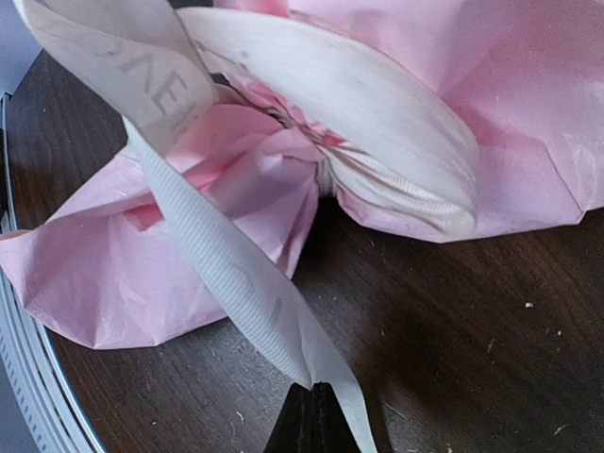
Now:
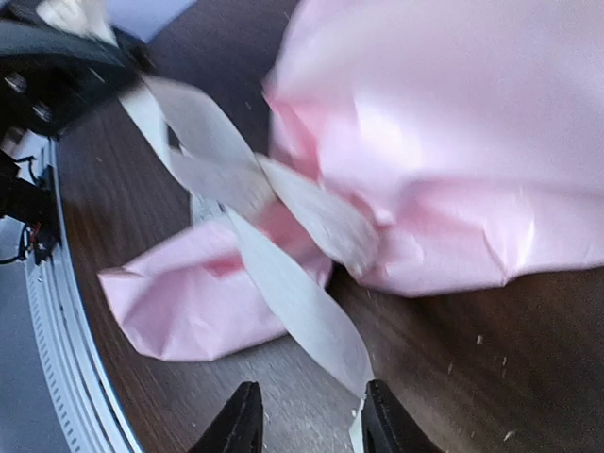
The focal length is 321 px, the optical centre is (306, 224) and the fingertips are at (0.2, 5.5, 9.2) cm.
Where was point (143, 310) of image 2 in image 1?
[53, 284]
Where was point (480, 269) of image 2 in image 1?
[547, 203]
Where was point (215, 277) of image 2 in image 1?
[141, 231]
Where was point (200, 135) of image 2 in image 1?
out of view
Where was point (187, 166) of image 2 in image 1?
[45, 25]
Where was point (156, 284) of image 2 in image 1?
[62, 246]
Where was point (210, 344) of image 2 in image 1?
[152, 325]
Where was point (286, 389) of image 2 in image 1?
[261, 380]
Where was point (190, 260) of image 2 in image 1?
[103, 205]
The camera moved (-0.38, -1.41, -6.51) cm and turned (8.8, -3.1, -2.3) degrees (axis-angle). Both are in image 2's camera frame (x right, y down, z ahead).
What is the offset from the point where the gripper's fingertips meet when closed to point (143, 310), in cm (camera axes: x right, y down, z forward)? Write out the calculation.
Match in image 1: (53, 284)
Lens distortion: too large to triangulate
Depth by eye ≈ 16.4 cm
Right of the camera ≈ -9.4 cm
Down from the camera ≈ 5.0 cm
From the fingertips = (right, down, depth) - fingertips = (-9.4, 5.0, 16.4) - (0.2, 5.5, 9.2) = (-9.6, -0.5, 7.2) cm
Between the fingers? no
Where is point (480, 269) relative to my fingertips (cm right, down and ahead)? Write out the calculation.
Match in image 1: (547, 203)
Lens distortion: too large to triangulate
Depth by eye ≈ 14.7 cm
Right of the camera ≈ 8.9 cm
Down from the camera ≈ 2.3 cm
From the fingertips = (right, down, depth) - fingertips = (8.9, 2.3, 14.7) - (0.2, 5.5, 9.2) = (8.7, -3.2, 5.5) cm
Between the fingers? no
